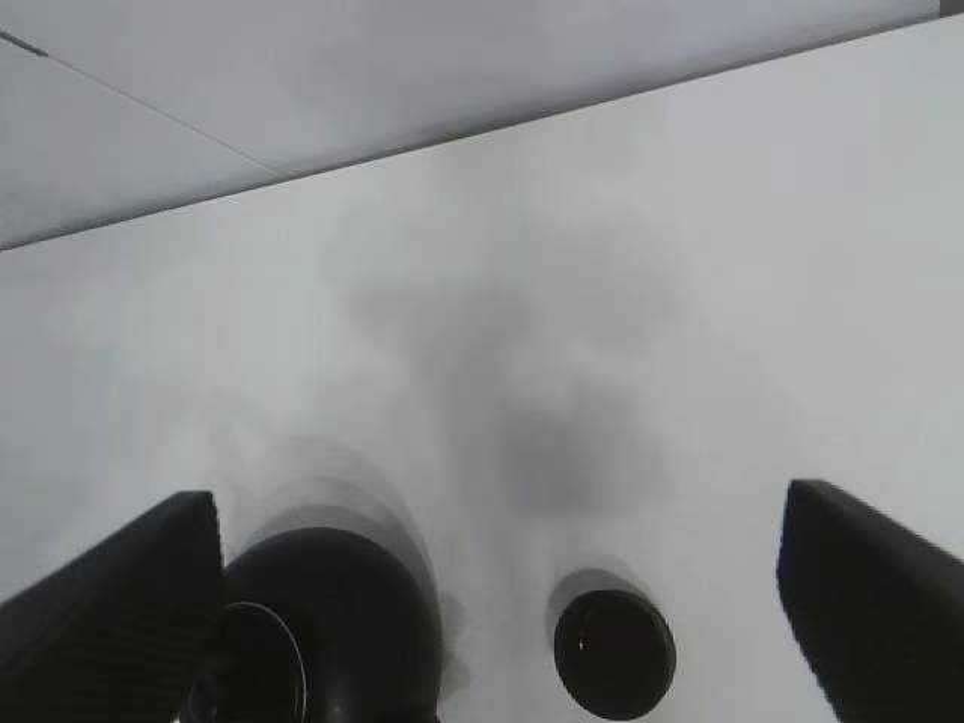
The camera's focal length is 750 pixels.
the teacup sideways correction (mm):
60 to the right
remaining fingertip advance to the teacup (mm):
156
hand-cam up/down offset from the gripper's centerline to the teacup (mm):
174 down
